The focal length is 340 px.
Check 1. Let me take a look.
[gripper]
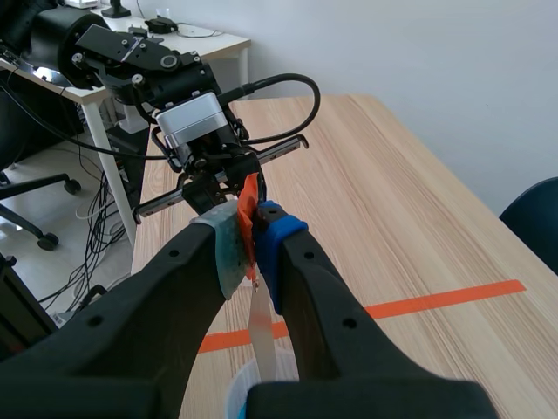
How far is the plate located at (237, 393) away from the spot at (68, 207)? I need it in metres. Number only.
1.667
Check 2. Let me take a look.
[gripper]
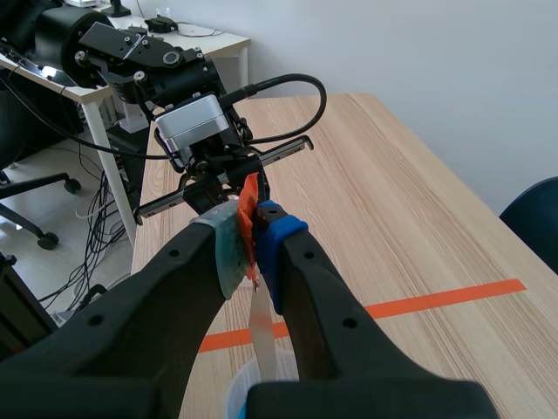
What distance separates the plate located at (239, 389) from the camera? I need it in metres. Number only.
0.300
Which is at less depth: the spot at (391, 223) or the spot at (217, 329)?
spot at (217, 329)
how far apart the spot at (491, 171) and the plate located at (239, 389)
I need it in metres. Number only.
1.077
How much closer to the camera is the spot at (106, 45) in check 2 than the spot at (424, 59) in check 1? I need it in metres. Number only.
0.737
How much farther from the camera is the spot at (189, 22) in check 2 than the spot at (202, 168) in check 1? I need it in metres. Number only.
1.170
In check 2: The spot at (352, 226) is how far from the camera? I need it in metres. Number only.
0.562
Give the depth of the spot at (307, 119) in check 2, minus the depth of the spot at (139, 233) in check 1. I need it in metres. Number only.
0.299
